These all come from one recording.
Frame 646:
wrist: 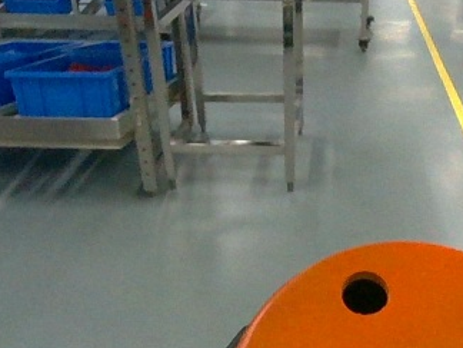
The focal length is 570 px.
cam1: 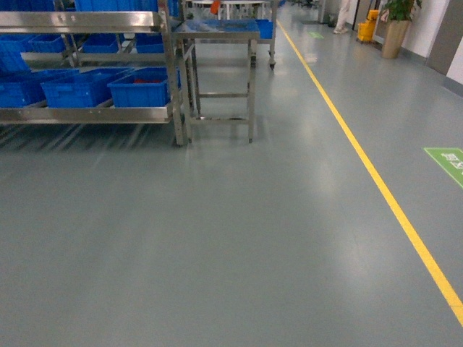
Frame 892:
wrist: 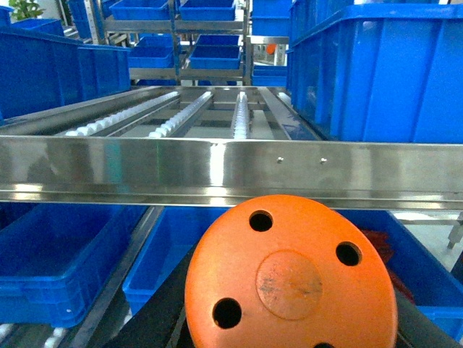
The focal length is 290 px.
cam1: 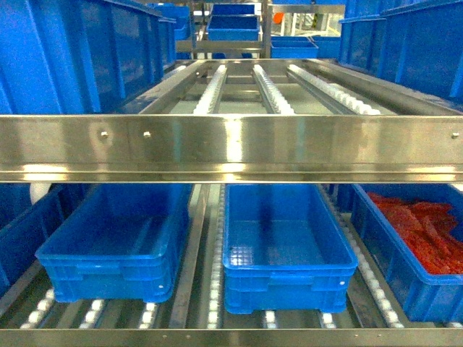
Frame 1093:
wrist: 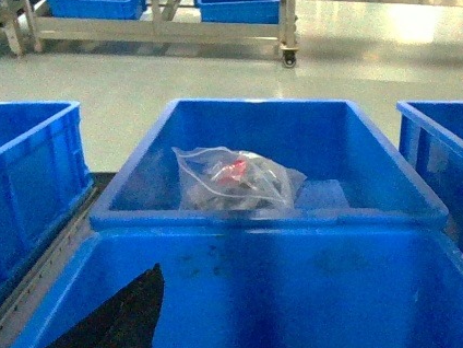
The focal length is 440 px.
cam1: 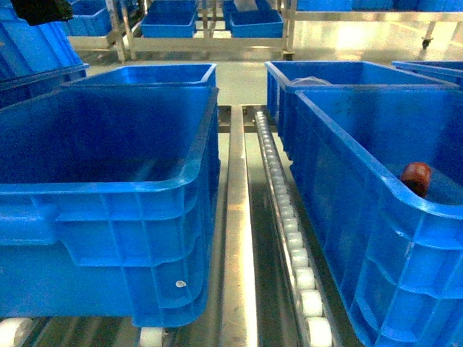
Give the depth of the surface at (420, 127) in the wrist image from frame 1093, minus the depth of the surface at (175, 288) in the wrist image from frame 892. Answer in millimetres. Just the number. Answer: 663
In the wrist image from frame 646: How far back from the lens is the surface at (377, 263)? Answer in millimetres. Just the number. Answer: 68
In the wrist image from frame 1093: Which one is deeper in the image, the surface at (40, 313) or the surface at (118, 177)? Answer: surface at (118, 177)
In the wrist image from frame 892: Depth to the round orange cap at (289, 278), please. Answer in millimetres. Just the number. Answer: 65
